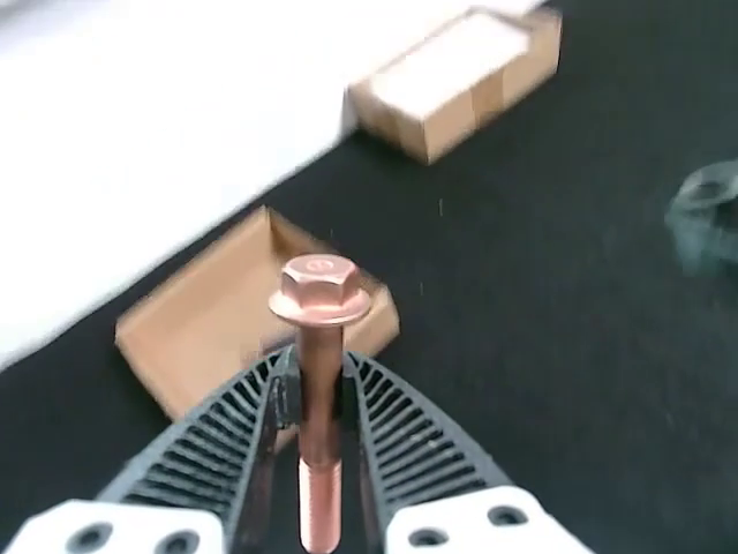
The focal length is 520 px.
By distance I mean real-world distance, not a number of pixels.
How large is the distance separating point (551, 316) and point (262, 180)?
0.366 m

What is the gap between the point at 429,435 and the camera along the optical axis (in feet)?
0.314

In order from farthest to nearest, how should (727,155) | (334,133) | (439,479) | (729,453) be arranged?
(334,133)
(727,155)
(729,453)
(439,479)

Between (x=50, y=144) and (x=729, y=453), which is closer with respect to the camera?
(x=729, y=453)

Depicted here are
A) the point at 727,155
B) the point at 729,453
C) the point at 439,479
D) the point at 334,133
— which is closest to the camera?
the point at 439,479

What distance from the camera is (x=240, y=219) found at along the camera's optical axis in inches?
22.40

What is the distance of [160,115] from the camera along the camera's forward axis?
1.676 ft

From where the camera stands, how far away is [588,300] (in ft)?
1.179

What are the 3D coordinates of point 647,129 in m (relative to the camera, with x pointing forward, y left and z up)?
(0.440, -0.234, 0.122)

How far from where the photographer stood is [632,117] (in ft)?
1.496

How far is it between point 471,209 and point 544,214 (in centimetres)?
6.3

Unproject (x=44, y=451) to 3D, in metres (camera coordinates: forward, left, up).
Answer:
(0.452, 0.281, -0.153)

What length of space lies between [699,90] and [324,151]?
366 millimetres

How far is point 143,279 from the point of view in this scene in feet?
1.831

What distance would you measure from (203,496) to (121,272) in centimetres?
53.7

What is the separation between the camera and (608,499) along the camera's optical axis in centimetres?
28.1

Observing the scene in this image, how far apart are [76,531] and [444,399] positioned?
0.299 metres

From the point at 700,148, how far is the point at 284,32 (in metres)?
0.395

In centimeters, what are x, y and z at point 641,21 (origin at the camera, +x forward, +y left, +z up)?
(54.2, -28.4, 26.3)

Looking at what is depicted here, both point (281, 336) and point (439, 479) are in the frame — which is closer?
point (439, 479)

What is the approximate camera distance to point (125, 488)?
8.2cm

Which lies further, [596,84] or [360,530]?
[596,84]

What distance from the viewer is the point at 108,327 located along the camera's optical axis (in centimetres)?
52.4
